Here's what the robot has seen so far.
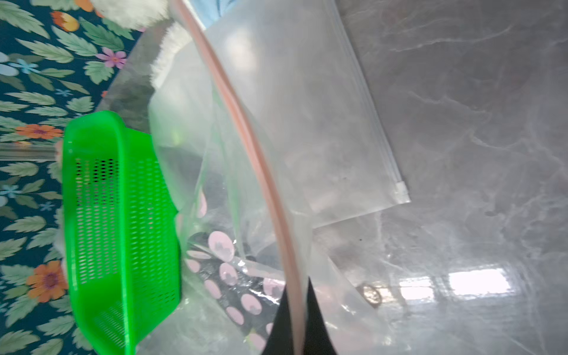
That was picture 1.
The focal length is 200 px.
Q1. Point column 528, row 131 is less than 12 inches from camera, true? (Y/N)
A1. Y

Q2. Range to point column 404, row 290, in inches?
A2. 7.7

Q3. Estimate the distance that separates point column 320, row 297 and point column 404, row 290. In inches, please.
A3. 3.6

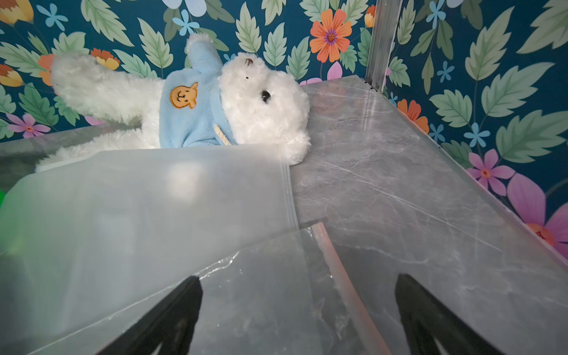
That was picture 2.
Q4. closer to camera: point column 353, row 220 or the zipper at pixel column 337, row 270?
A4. zipper at pixel column 337, row 270

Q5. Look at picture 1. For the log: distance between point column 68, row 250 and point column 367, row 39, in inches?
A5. 24.7

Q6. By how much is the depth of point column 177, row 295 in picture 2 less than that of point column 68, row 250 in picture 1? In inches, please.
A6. 12.5

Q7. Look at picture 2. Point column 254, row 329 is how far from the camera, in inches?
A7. 6.1

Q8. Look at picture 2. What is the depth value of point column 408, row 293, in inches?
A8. 3.1

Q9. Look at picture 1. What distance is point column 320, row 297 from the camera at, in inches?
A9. 9.2

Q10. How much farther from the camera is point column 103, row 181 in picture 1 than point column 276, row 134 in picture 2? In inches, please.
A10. 8.5

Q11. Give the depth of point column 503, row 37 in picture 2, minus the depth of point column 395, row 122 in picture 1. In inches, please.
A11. 1.6

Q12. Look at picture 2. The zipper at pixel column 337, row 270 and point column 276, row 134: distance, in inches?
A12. 5.5

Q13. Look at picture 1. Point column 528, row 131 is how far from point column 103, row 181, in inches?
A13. 26.0

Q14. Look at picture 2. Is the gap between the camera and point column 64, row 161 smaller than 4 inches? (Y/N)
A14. N

